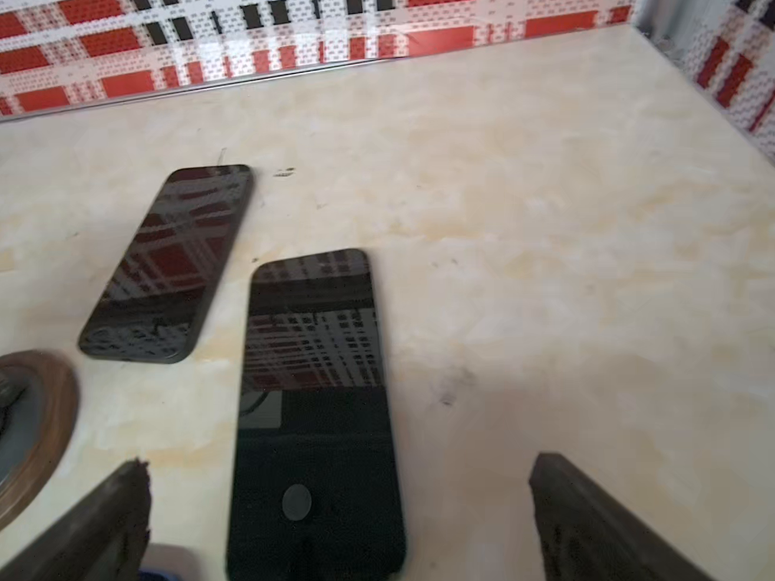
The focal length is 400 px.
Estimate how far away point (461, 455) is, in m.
0.165
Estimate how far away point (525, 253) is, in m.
0.220
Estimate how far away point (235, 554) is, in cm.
15.0
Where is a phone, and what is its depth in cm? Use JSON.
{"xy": [147, 317], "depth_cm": 22.9}
